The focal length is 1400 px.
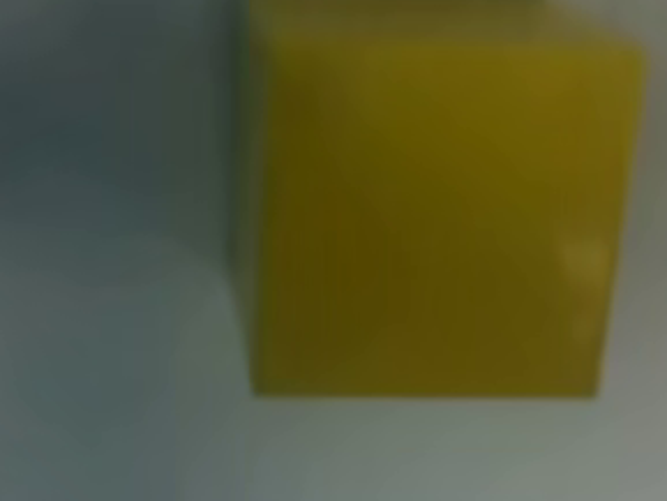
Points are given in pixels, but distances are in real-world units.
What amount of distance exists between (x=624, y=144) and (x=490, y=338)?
0.086 ft

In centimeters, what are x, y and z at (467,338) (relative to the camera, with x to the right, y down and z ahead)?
(1.5, 1.0, 16.2)

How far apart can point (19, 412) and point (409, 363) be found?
6.2 centimetres

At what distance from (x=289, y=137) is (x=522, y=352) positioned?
38mm

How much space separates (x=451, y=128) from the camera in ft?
0.506

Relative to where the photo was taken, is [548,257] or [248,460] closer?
[548,257]

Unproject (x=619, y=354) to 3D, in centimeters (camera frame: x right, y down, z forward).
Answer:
(4.1, 1.5, 20.5)

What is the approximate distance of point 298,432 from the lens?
0.201 meters

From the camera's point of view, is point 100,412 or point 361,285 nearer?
point 361,285

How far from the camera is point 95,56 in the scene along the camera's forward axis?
0.183 m

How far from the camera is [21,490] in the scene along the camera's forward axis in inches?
7.74

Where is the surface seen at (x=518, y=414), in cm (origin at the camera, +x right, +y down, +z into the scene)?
(2.7, 2.4, 20.5)

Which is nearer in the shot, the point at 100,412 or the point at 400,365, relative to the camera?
the point at 400,365

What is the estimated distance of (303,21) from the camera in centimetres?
16.0

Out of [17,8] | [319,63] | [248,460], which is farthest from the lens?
[248,460]

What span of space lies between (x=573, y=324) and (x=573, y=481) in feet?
0.172

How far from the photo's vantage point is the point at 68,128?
185 mm

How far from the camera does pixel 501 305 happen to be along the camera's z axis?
0.530 feet

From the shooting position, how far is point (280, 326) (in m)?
0.158

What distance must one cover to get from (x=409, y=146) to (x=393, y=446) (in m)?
0.064

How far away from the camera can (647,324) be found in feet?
0.671

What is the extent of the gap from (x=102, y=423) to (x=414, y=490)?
4.7 centimetres

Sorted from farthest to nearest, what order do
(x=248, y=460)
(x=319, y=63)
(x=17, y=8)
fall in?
(x=248, y=460)
(x=17, y=8)
(x=319, y=63)
